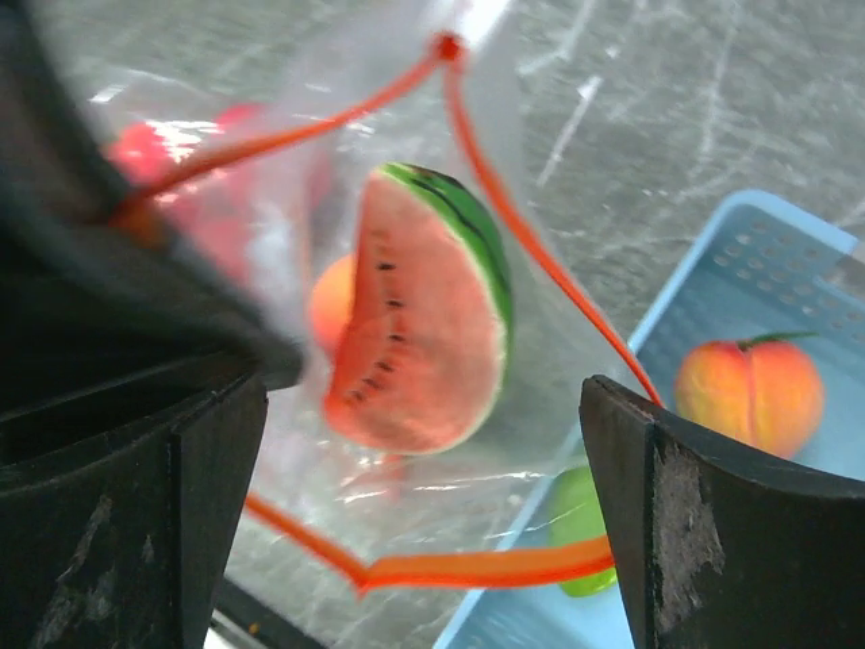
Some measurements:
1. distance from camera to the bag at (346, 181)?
39.3 cm
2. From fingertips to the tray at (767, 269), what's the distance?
25.2 cm
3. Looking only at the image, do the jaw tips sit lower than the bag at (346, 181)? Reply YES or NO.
YES
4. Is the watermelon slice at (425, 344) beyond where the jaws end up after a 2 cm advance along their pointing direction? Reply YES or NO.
YES
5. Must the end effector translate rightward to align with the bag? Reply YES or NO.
NO
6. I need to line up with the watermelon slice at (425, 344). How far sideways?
0.4 cm to the left
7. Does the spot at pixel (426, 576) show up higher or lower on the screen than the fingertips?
lower
